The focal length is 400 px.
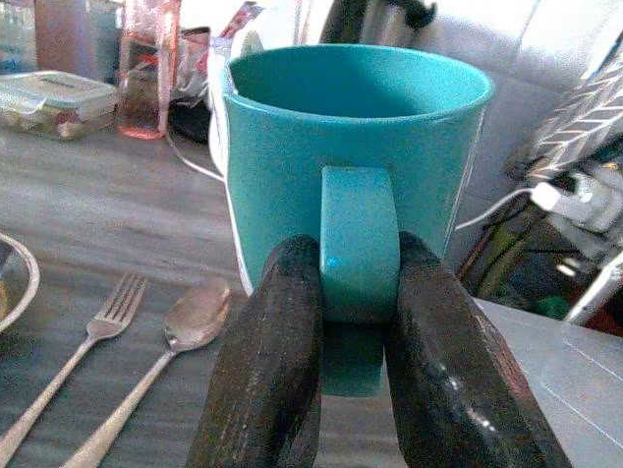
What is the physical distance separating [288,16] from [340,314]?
1.939 feet

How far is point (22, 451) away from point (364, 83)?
0.776ft

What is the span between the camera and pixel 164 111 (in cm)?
62.3

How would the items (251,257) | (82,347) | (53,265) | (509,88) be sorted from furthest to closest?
(509,88)
(53,265)
(82,347)
(251,257)

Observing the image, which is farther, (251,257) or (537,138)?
(537,138)

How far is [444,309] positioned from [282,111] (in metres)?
0.054

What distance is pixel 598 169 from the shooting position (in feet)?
1.826

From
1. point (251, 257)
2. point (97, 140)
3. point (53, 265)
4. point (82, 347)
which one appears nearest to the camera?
point (251, 257)

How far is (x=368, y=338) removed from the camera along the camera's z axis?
0.078 m

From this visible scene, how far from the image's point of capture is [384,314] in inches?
2.91

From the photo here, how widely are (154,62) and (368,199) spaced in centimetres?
61.4

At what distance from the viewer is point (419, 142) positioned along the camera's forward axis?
0.088m

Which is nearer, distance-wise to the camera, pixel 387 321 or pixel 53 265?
pixel 387 321

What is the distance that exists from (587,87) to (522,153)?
0.412 feet

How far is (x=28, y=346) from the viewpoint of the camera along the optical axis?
0.245 metres

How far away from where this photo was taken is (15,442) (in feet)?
0.648

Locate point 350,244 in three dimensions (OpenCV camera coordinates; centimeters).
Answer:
(0.7, 0.2, 7.5)

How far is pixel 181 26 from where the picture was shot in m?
0.629

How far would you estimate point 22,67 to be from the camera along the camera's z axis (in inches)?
23.02

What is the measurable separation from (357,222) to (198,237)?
1.154ft

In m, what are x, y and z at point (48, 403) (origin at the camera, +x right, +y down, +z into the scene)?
(-0.145, 0.093, 0.218)

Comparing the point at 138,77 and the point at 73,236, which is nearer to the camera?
the point at 73,236

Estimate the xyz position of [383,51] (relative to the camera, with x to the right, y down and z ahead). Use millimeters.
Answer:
(27, -69, 148)
